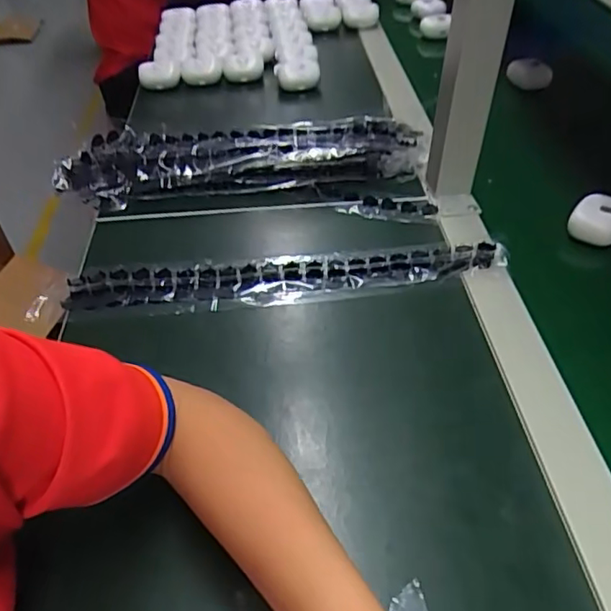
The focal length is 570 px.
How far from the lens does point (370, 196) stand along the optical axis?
0.616m

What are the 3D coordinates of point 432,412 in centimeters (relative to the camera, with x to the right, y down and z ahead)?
(9.2, 7.7, 41.7)

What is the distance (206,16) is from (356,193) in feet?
1.910

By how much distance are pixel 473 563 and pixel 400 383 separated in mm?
144

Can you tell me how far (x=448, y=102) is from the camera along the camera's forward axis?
24.18 inches

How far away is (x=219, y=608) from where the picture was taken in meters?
0.310

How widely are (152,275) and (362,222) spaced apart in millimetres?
217

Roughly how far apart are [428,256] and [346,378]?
6.17 inches

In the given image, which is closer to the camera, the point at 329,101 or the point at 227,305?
the point at 227,305

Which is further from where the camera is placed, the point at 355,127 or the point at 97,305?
the point at 355,127

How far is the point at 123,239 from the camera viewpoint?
615mm

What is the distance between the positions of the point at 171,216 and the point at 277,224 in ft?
0.364

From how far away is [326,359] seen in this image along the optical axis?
453 millimetres

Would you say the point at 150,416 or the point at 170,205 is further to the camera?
the point at 170,205

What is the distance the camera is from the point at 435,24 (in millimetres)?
1008

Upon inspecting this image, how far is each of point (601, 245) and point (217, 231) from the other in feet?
1.218

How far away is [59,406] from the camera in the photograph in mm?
258

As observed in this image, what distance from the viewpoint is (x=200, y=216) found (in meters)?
0.595

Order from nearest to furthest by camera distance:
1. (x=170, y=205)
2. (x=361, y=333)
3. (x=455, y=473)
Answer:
(x=455, y=473) < (x=361, y=333) < (x=170, y=205)

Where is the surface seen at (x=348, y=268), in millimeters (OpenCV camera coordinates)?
(38, -32, 517)

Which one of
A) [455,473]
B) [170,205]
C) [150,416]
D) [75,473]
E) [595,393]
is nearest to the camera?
[75,473]

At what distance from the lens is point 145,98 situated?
836 millimetres

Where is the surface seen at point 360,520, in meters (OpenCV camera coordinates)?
(0.034, 0.136, 0.358)
